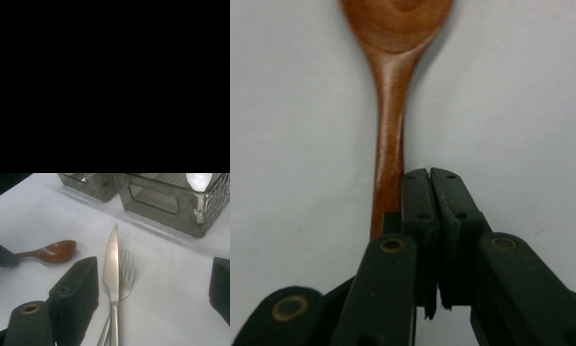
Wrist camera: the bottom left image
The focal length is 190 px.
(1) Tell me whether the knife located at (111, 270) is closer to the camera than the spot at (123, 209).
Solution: Yes.
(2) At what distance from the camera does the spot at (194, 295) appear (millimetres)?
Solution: ~212 millimetres.
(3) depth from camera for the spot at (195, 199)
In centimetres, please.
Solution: ~20.5 centimetres.
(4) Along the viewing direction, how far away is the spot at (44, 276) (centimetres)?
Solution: ~29.7 centimetres.
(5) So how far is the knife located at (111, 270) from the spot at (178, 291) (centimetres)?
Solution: ~8.8 centimetres.
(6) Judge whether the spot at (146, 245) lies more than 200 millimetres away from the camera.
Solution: Yes.
